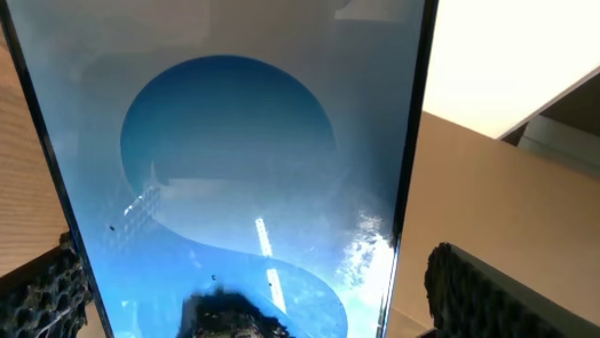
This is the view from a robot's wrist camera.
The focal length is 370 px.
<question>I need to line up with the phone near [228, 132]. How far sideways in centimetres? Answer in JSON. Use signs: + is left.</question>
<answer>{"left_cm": 0.6}</answer>
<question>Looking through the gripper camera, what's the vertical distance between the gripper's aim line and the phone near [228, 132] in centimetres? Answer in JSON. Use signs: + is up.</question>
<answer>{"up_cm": 3.9}</answer>
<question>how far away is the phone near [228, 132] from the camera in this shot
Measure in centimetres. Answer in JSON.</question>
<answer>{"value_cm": 7.4}</answer>
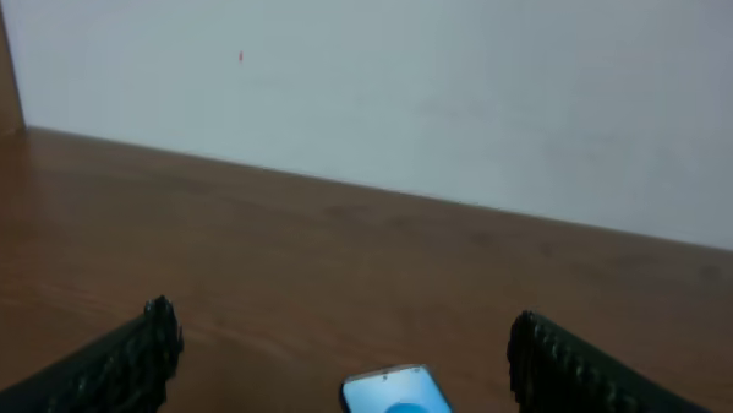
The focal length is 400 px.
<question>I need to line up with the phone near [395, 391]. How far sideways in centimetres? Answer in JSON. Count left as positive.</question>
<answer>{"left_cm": -3.9}</answer>
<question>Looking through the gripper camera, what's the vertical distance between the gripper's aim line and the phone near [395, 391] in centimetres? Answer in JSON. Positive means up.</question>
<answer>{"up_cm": -18.9}</answer>
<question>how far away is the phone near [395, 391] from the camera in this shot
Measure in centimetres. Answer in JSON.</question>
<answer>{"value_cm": 29.3}</answer>
